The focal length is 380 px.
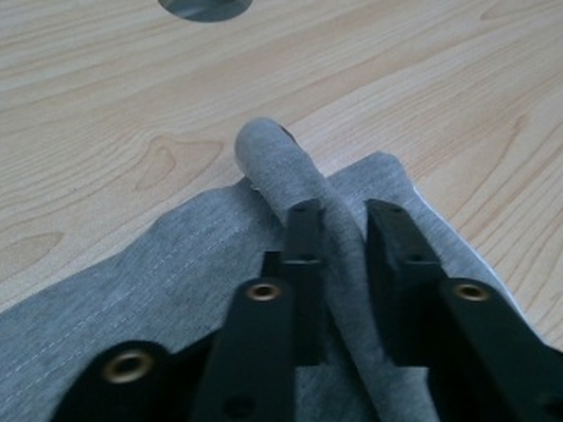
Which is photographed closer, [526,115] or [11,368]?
[11,368]

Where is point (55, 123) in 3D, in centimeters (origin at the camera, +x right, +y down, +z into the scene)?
(-9.0, -3.5, 15.8)

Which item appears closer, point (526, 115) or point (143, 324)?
point (143, 324)

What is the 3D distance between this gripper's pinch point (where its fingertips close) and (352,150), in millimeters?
62

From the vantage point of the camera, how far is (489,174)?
16.3cm

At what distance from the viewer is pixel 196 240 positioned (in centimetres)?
12.1

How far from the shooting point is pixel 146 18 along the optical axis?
0.625 feet

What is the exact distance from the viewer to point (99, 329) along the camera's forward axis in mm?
103

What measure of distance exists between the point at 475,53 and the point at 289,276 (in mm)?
191

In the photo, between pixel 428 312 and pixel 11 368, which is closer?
pixel 428 312

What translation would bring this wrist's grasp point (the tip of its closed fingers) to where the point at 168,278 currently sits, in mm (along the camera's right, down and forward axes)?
(-50, 12, 1)

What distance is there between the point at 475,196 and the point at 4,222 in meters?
0.18

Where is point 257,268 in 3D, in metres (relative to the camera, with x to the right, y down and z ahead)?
(-0.007, 0.018, 0.119)

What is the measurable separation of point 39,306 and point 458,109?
184mm

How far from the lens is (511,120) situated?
17.9cm

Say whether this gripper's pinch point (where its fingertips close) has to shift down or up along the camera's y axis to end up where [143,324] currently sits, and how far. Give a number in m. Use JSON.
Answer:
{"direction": "down", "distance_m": 0.023}

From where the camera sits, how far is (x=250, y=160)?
114 millimetres

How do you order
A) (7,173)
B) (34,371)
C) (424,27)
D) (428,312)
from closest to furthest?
1. (428,312)
2. (34,371)
3. (7,173)
4. (424,27)

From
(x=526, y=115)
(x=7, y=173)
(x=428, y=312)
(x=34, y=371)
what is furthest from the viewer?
(x=526, y=115)

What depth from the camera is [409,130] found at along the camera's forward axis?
17.1 centimetres

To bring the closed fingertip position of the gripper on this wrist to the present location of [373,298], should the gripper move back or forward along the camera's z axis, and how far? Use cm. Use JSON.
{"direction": "back", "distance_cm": 2.2}

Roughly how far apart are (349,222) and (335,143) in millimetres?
69

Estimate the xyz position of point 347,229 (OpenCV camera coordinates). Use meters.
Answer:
(0.018, 0.005, 0.102)

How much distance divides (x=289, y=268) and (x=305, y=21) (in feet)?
0.55

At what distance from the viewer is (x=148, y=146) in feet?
0.51

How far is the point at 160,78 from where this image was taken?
0.17 metres

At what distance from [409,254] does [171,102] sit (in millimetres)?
130
